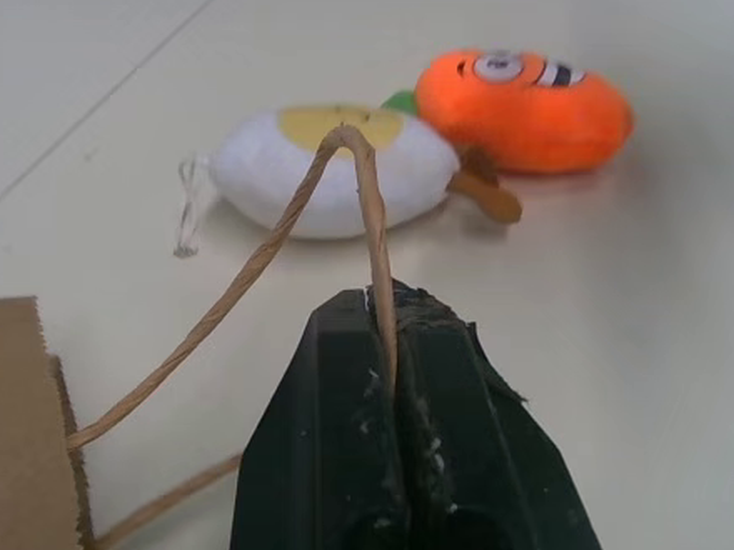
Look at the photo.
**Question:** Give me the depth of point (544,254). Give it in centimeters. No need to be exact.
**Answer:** I'd say 26 centimeters.

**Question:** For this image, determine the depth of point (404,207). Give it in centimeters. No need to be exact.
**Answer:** 25 centimeters.

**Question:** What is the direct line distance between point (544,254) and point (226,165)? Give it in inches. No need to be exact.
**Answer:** My estimate is 5 inches.

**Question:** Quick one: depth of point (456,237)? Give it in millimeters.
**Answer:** It's roughly 265 millimeters from the lens.

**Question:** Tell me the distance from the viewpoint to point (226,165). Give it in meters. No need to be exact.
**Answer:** 0.25 meters or so.

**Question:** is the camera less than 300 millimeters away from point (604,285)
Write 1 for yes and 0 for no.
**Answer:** 1

